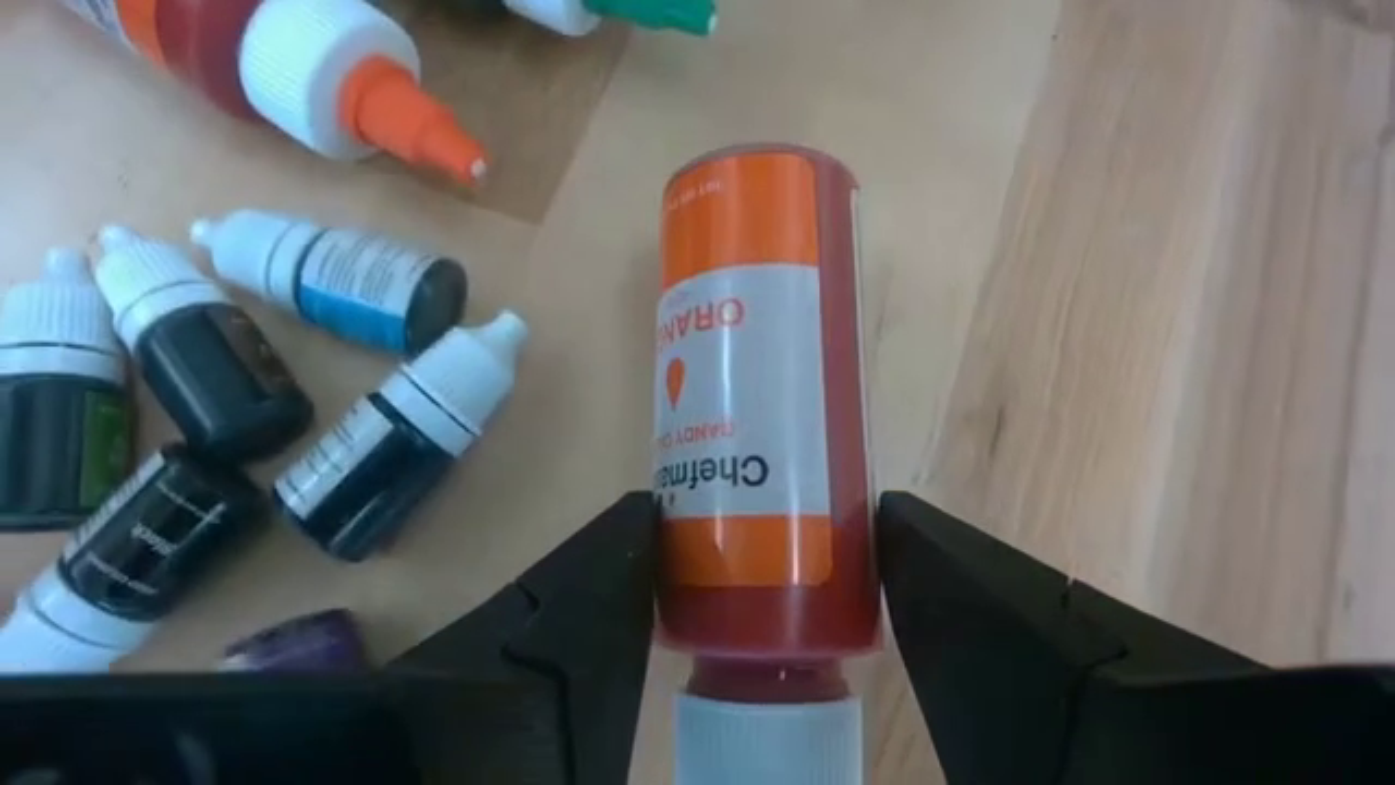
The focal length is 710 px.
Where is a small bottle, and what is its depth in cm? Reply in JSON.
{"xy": [352, 489], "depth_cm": 11.0}
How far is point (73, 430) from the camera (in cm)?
11.2
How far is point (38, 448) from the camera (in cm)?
10.9
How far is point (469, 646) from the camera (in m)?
0.062
